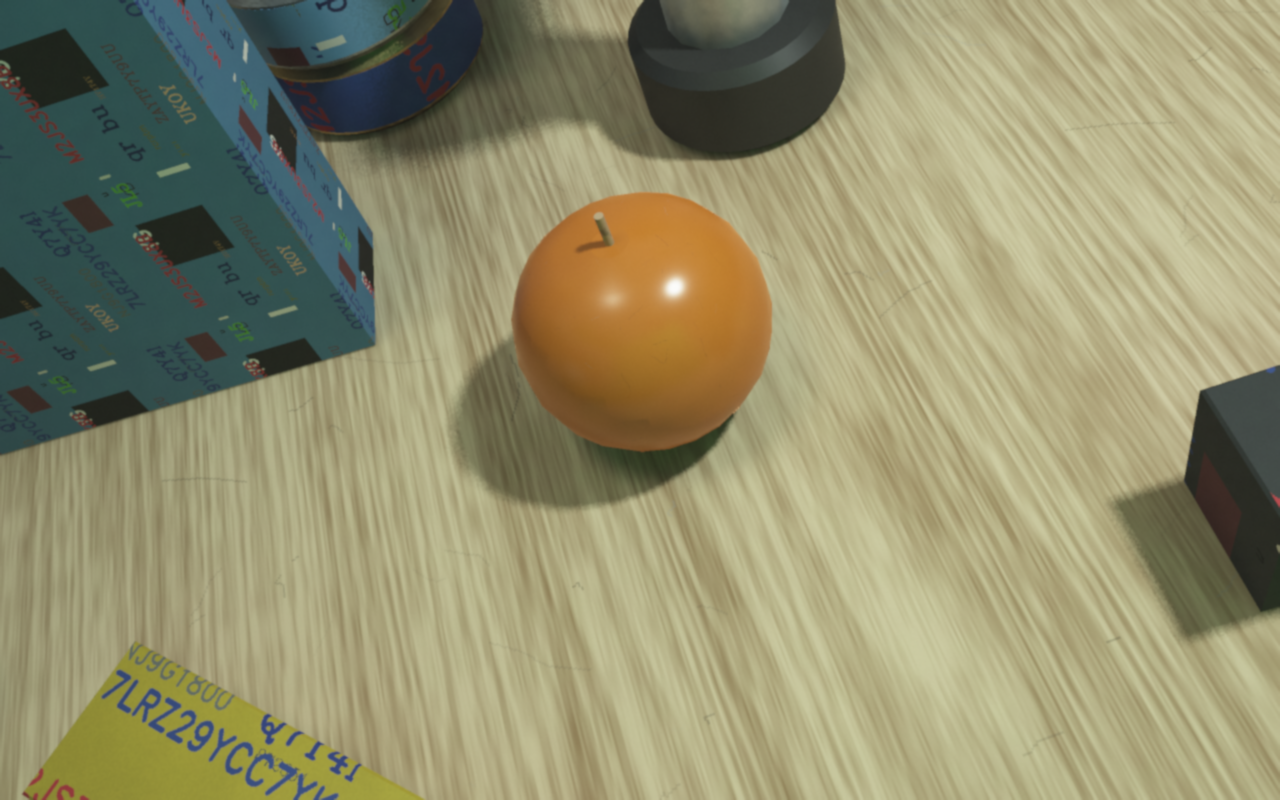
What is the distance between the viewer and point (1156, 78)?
0.39m

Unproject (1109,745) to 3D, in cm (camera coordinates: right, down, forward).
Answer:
(10.6, 7.8, 28.2)

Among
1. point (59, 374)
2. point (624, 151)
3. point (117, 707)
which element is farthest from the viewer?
point (624, 151)

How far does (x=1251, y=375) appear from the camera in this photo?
0.28m

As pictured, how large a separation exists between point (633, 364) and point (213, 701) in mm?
131

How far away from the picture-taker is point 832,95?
1.363 feet

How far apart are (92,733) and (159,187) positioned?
0.481 ft

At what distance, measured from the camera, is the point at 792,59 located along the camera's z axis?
0.39 m

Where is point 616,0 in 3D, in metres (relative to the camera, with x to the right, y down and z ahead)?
(-0.009, -0.155, 0.485)

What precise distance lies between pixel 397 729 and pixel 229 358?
0.473ft

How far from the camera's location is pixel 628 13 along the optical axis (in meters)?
0.48

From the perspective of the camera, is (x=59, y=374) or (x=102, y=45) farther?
(x=59, y=374)

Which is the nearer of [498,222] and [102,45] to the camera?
[102,45]

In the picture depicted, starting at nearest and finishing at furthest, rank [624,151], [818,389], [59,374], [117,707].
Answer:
[117,707]
[818,389]
[59,374]
[624,151]

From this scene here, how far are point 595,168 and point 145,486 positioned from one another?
18.3 centimetres

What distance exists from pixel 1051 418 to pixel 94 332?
0.938 ft

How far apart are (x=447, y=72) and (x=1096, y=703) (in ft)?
1.04

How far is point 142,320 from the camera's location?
38.7 cm

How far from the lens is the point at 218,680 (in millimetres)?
353

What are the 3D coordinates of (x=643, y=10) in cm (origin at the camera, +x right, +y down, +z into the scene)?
(0.1, -13.1, 42.0)

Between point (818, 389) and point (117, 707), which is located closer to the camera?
point (117, 707)

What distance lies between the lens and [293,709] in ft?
1.12

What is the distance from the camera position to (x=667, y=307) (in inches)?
12.21
